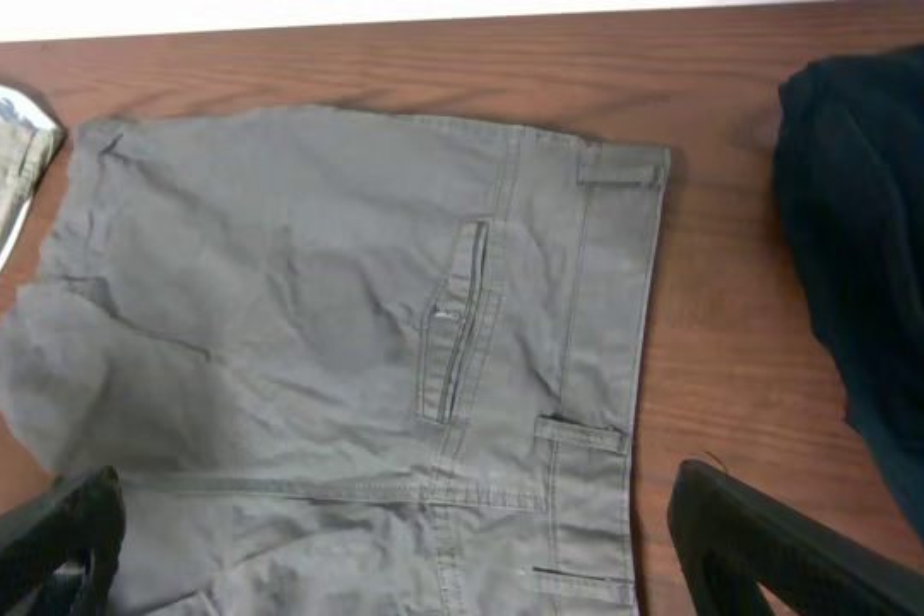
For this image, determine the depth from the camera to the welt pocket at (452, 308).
36.3 centimetres
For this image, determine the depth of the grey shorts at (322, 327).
39.2 centimetres
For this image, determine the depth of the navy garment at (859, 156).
25.3 centimetres
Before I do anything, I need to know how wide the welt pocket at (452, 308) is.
3.4 centimetres
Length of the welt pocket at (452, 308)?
13.4 centimetres
